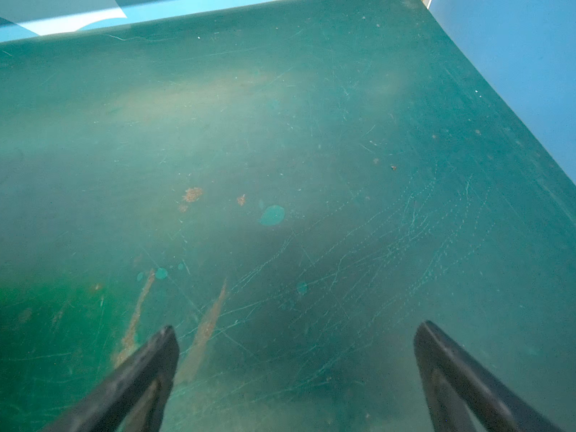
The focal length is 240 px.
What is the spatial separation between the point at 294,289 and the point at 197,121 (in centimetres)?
17.1

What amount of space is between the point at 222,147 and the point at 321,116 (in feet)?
0.314

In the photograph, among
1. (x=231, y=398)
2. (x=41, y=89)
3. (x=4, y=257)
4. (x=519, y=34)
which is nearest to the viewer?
(x=231, y=398)

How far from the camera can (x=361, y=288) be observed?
6.35 inches

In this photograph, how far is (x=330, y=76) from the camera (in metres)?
0.249

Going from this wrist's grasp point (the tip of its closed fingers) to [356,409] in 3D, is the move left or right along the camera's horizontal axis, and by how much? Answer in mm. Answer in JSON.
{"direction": "right", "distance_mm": 37}

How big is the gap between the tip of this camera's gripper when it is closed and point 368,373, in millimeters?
75

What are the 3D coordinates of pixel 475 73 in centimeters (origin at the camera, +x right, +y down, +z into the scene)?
(19.6, -14.0, 24.6)

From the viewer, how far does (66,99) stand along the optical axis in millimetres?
248

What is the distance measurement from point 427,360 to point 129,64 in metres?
0.360

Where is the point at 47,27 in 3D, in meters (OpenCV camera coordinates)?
(-0.304, -0.223, 0.297)

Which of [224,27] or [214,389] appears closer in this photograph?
[214,389]

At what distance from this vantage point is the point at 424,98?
231 millimetres

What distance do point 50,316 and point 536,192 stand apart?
35.6 cm

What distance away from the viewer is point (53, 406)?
142mm

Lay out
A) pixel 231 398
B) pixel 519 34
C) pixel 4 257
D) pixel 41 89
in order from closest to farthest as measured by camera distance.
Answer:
pixel 231 398, pixel 4 257, pixel 519 34, pixel 41 89

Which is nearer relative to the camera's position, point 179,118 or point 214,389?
point 214,389

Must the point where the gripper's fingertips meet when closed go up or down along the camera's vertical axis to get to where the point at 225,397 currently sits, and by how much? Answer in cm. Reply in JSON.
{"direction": "down", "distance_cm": 4.9}

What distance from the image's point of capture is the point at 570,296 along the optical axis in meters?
0.154

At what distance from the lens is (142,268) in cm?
17.2

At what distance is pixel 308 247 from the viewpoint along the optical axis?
174 millimetres

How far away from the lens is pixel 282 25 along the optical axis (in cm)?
29.3

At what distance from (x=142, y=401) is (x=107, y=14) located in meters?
0.414

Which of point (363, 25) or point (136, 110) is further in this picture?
point (363, 25)

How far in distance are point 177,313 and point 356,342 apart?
0.372 feet

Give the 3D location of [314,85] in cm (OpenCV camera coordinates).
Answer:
(2.7, -12.7, 24.5)

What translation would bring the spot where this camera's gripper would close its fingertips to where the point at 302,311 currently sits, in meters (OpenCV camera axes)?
(0.010, 0.011, 0.060)
